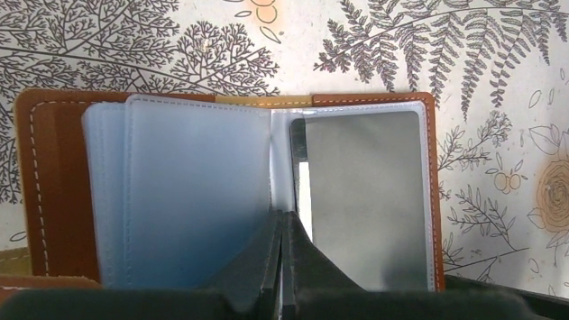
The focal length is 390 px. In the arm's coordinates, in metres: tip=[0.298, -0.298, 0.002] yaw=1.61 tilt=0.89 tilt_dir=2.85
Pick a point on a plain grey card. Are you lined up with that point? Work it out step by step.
Plain grey card: pixel (364, 147)
Going straight down, the gripper lands at: (278, 216)
Gap right in the image: about 0.031 m
Gap up in the image: about 0.028 m
Image right, in the arm's axes = (cos(yaw), sin(yaw)) = (cos(1.61), sin(1.61)) = (-0.039, 0.999)
Image up, in the arm's axes = (-sin(yaw), cos(yaw)) = (-0.999, -0.039)
Move = gap right * image right + gap up * image up = 0.031 * (-0.039, 0.999) + 0.028 * (-0.999, -0.039) = (-0.029, 0.030) m
New position = tip + move = (0.298, -0.298) + (-0.029, 0.030) = (0.269, -0.268) m
Distance to move = sqrt((-0.029)^2 + 0.030^2) = 0.042 m
Lined up (within 0.02 m)? 0.042 >= 0.02, so no
